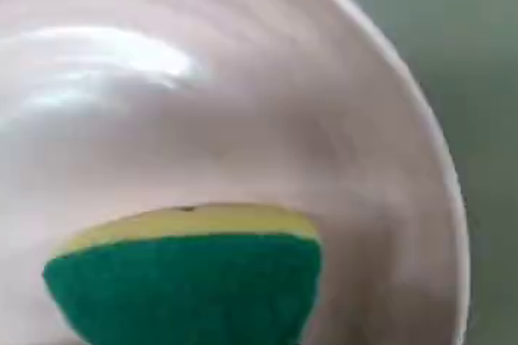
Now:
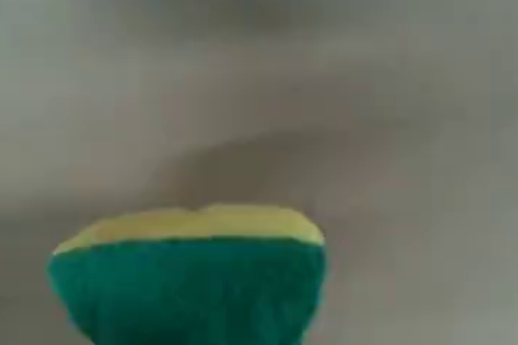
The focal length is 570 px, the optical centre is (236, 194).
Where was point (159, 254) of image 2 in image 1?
moved
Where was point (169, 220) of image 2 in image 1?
moved
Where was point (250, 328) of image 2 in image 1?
moved
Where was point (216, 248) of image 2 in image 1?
moved
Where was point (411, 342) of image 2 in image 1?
out of view
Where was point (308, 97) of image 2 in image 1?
out of view
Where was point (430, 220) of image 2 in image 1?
out of view
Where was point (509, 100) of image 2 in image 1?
out of view
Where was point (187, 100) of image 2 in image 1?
out of view
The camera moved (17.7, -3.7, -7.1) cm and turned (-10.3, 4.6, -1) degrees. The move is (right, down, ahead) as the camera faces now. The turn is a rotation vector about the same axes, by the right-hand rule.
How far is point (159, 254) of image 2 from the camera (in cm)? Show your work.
Match in image 1: it moved, so can't triangulate
Depth ≈ 12.3 cm
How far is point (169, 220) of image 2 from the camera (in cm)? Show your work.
Match in image 1: it moved, so can't triangulate
Depth ≈ 13.4 cm
